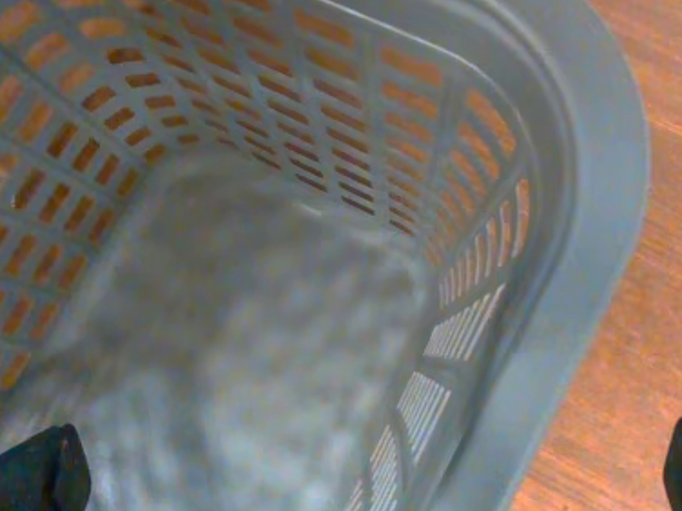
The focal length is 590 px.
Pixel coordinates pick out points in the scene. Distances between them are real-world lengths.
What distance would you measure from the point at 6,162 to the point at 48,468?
11.21 inches

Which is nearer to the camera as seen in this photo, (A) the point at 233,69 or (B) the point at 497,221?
(B) the point at 497,221

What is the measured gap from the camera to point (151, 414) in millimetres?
401

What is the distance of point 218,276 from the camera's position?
414 mm

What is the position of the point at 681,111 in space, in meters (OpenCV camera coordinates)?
(0.257, -0.109, 0.424)

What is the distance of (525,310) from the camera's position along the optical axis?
0.451 feet

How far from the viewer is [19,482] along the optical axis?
0.084 m

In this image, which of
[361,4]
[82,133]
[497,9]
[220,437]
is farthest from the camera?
[220,437]

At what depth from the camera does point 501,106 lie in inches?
6.72

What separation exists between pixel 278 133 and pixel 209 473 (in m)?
0.222

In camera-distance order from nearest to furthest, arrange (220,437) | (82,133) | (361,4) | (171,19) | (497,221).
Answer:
(361,4), (497,221), (171,19), (82,133), (220,437)

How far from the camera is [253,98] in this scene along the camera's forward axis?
310 millimetres

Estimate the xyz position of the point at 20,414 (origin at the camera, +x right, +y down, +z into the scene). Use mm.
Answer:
(-215, 107, 411)

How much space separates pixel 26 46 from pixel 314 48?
0.158 m

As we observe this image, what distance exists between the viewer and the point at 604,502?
377mm

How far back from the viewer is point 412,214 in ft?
1.152

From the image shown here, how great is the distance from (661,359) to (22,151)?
416 millimetres

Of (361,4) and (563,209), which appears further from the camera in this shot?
(361,4)

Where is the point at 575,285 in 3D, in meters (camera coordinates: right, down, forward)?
(0.055, 0.007, 0.135)

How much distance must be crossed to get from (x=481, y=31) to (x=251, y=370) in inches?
11.50

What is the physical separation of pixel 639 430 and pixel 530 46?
0.328 metres

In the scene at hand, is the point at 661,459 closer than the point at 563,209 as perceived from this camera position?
No

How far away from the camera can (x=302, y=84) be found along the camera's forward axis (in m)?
0.258
